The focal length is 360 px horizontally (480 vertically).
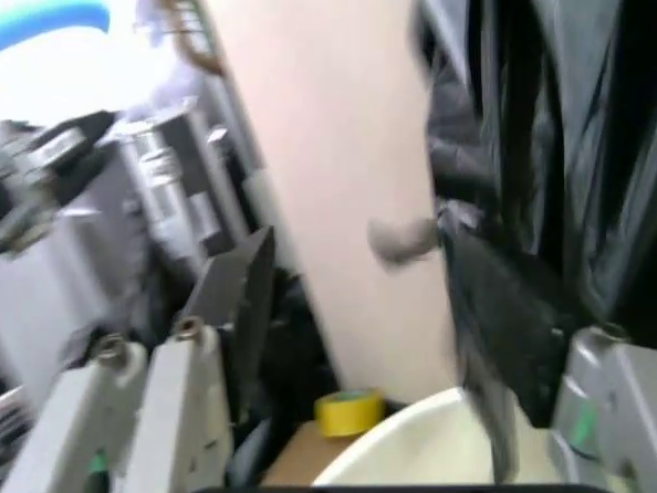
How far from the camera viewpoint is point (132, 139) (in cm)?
105.8

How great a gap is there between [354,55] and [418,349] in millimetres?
352

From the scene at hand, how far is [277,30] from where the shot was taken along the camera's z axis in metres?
0.578

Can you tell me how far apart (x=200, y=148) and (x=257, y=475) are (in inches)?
29.84

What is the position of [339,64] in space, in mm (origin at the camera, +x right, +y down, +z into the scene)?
(14, -194, 510)

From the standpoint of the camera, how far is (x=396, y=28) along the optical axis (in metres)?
0.427

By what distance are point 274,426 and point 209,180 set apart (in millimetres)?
644

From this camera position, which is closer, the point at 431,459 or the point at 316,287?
the point at 431,459

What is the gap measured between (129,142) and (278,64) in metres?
0.675

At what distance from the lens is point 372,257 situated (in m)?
0.592

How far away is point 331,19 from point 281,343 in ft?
1.786

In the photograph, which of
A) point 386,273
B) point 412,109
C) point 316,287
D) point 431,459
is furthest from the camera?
point 316,287

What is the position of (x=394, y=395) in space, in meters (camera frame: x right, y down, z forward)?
(0.123, 0.210, 0.677)

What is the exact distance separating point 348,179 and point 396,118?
126mm

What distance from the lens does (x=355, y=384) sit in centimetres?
77.0

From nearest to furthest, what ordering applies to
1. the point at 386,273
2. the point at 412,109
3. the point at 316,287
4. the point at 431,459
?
the point at 431,459, the point at 412,109, the point at 386,273, the point at 316,287

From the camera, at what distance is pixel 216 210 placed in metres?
1.143

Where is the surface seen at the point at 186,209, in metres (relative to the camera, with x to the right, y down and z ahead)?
(-0.440, -0.086, 1.110)

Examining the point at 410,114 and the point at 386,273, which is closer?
the point at 410,114

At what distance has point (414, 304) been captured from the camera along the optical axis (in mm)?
559

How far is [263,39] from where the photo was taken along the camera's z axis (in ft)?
1.994

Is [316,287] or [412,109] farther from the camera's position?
[316,287]

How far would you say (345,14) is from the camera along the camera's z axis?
474 millimetres
